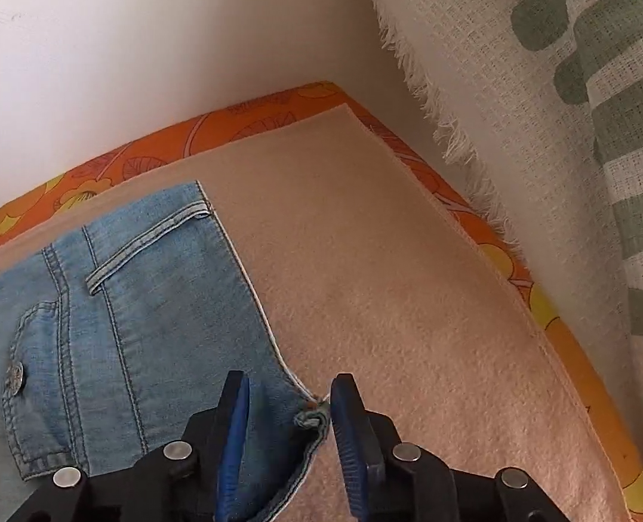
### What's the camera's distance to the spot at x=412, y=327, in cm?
16.8

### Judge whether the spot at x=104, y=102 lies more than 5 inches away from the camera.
Yes.

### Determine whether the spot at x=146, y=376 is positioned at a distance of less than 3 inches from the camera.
No.

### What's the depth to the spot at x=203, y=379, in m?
0.148

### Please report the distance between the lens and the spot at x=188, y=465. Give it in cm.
6.6

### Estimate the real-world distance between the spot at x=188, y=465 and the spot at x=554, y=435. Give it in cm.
14.8

